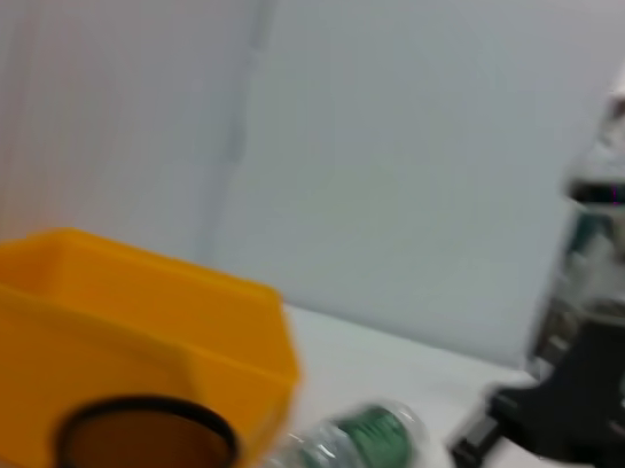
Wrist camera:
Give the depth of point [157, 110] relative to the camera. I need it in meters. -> About 0.633 meters
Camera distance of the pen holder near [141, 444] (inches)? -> About 13.8 inches
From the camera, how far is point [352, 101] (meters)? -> About 0.802 meters
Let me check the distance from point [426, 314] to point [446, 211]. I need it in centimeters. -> About 12.5 centimeters
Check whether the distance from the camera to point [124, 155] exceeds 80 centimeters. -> No
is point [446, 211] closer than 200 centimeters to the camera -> Yes
